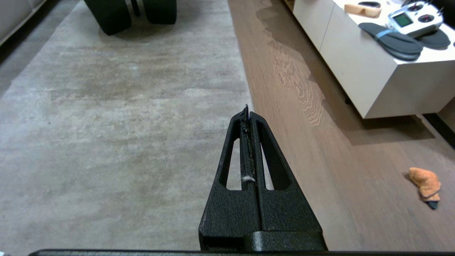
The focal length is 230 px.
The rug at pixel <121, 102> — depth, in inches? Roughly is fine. Approximately 51 in.
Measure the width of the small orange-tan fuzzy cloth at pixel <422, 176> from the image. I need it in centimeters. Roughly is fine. I'd put it at 8 cm.
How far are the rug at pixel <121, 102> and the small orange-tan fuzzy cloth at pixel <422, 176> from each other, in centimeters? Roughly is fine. Straight line: 147 cm.
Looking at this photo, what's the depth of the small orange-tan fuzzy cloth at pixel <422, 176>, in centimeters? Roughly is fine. Somewhere near 93 cm.
